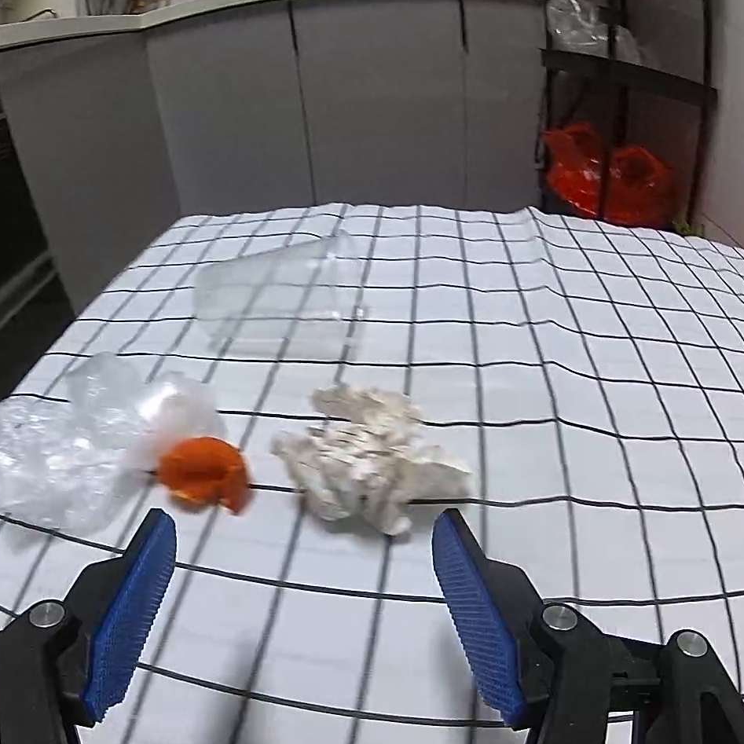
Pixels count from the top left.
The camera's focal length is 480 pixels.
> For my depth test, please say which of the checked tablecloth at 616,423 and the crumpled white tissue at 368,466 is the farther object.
The checked tablecloth.
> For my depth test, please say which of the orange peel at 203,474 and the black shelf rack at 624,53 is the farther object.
The black shelf rack.
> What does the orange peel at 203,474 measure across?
4.3 cm.
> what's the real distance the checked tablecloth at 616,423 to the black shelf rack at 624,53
65.7 cm.
